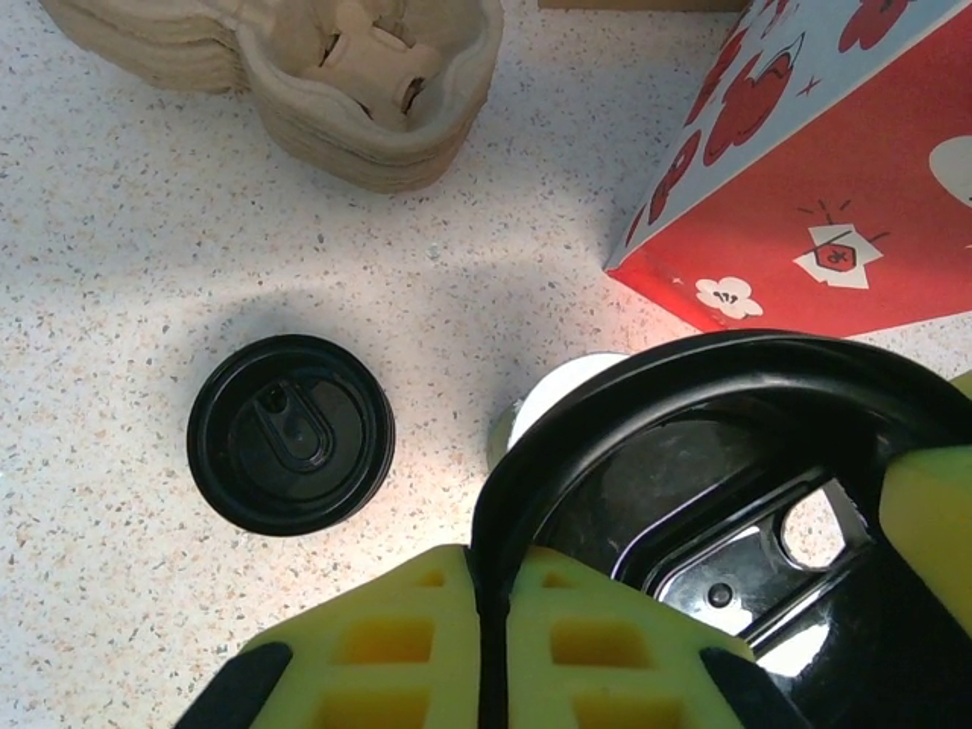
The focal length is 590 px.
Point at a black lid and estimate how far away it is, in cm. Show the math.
Location: (292, 424)
Edge pixels: (217, 510), (362, 365)
Apparent size = √((362 − 217)² + (510 − 365)²) = 205 px
Real size ≈ 8.8 cm
Distance = focal length × real size ÷ apparent size = 590 × 8.8 ÷ 205 = 25.3 cm
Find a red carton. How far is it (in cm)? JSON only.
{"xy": [808, 205], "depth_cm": 22.3}
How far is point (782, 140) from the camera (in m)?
0.203
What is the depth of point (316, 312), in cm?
32.8
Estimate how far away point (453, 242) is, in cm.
34.7
